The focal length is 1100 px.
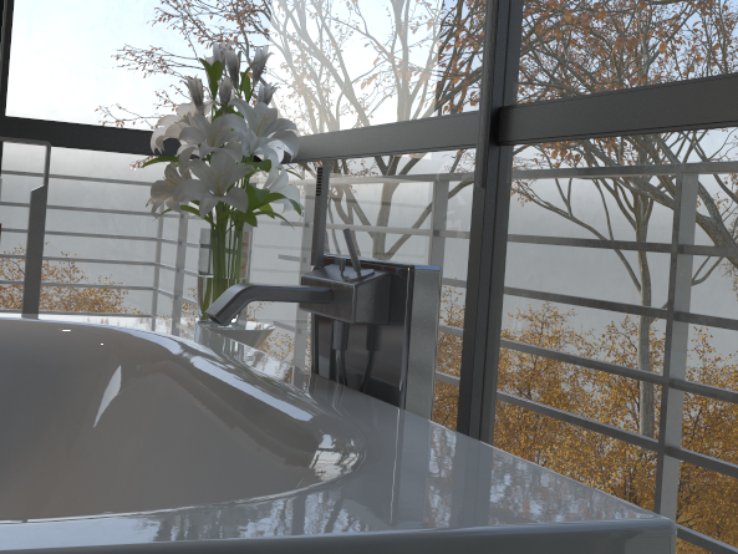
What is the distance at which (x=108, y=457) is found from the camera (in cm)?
229

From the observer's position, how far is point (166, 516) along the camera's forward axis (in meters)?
0.98

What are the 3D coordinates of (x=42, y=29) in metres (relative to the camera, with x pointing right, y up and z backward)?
(-1.89, 1.44, -6.34)

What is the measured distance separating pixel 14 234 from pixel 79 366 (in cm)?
398

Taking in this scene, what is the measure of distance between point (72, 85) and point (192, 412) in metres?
4.83

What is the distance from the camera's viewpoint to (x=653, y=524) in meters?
1.08

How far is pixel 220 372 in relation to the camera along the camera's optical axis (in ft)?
6.56

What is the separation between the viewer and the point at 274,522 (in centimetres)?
98

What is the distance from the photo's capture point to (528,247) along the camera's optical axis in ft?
12.6

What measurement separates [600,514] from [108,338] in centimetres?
163

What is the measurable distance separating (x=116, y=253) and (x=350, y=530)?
5.64 metres

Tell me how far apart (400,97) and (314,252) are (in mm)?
19199

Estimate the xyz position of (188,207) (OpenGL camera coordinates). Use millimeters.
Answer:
(-503, 195, -3074)

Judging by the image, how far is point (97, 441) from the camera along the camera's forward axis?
2.35 metres

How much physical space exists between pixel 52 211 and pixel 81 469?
413 cm

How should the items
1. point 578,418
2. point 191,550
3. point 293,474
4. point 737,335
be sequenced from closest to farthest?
point 191,550 → point 293,474 → point 737,335 → point 578,418

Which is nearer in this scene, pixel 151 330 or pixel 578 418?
pixel 151 330

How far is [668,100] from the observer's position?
6.67ft

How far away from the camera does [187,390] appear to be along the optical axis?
206 cm

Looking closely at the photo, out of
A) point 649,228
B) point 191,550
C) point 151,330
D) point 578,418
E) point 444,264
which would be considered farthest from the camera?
point 578,418

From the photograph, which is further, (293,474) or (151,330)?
(151,330)

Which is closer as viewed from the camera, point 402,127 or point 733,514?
point 402,127

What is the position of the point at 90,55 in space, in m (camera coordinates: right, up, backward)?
(-1.63, 1.29, -6.39)
